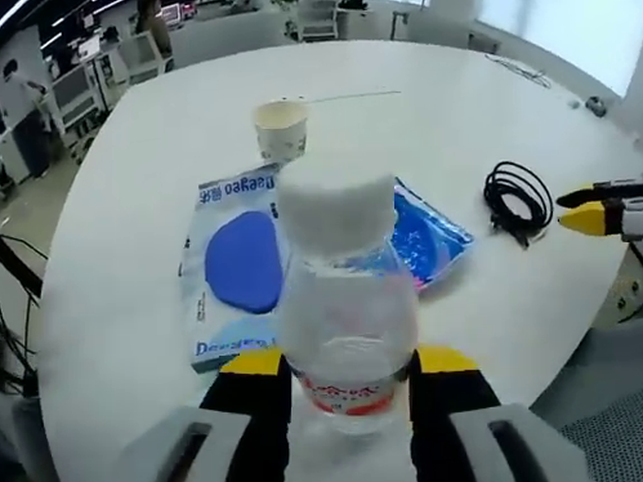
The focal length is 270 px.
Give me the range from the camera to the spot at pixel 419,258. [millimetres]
240 millimetres
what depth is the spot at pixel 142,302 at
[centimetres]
22.9 centimetres
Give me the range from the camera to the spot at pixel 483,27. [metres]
1.700 metres
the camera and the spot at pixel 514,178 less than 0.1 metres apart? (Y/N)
N
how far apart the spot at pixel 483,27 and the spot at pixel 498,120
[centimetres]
249.9 centimetres
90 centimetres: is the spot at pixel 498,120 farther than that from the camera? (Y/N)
N
